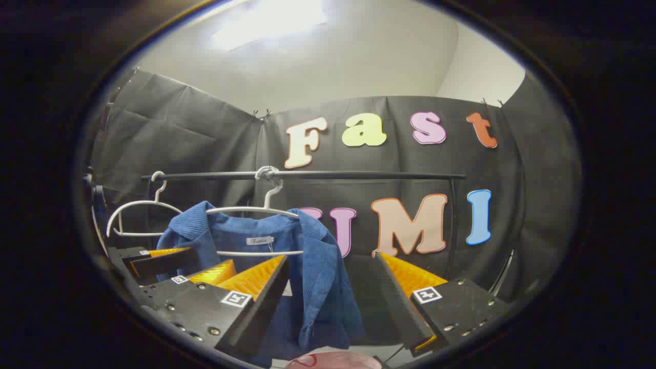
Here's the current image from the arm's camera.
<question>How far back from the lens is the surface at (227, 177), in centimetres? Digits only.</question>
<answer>30</answer>
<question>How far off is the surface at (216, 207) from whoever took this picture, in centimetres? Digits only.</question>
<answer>75</answer>
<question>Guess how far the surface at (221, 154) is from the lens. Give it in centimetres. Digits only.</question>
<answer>80</answer>
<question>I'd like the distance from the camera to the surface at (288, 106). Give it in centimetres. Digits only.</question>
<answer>133</answer>
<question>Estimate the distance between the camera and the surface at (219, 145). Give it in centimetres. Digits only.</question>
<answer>79</answer>
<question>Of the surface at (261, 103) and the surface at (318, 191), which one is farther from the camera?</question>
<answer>surface at (261, 103)</answer>
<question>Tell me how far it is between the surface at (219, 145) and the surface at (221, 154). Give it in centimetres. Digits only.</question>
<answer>7</answer>
